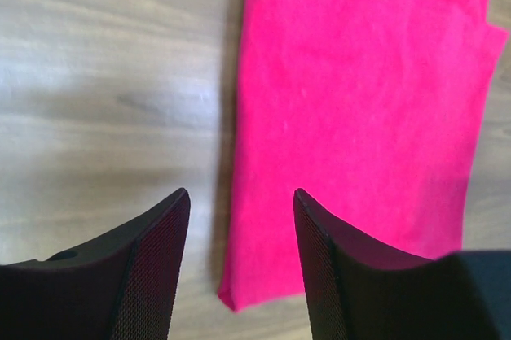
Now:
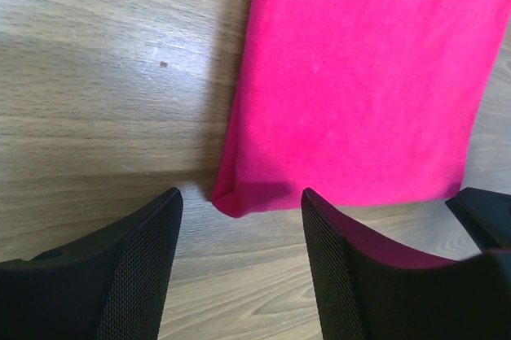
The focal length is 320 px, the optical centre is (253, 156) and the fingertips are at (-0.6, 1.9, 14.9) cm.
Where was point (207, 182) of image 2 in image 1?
[216, 283]
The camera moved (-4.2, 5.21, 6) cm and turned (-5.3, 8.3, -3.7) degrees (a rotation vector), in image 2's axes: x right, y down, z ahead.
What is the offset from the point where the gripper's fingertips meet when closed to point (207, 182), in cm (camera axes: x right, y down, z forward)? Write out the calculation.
Same point in image 1: (216, 283)
Lens distortion: small
With the camera's turn undone = (216, 283) rotated by (5.3, -8.3, 3.7) degrees = (163, 249)
Parallax in y = 249 − 182 = 67 px
Pixels from centre = 249 − 156 = 93 px
Depth = (focal length × move down − pixels from centre × move ahead) ÷ parallax = (320 × 5.21 − 93 × 6) ÷ 67 = (1667.2 − 558) ÷ 67 = 1109.2 ÷ 67 = 16.6 cm
Right of the camera = (x − centre x) × depth ÷ focal length = (207 − 253) × 16.6 ÷ 320 = -2.4 cm
Down from the camera = (y − centre y) × depth ÷ focal length = (182 − 156) × 16.6 ÷ 320 = 1.3 cm
Offset = (right, down, depth) − fingertips = (-2.4, 1.3, 16.6) − (-0.6, 1.9, 14.9) = (-1.8, -0.6, 1.7) cm
Would the fingertips close on that exact spot? maybe
